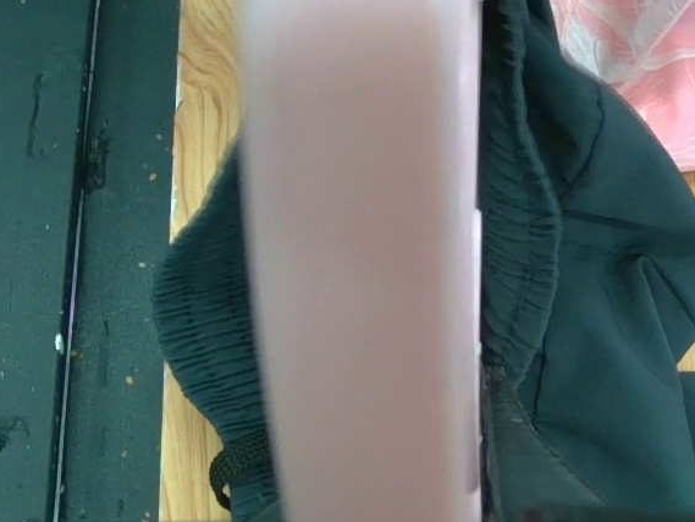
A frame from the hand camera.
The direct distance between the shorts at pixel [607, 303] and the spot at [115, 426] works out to 20.3cm.
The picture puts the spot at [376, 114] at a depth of 4.8cm.
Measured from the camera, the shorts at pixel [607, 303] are 31.4cm away.
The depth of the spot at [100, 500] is 30.9cm.
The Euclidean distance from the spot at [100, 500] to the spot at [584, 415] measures 18.9cm.
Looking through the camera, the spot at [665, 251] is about 32.0cm away.
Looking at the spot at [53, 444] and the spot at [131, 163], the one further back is the spot at [131, 163].
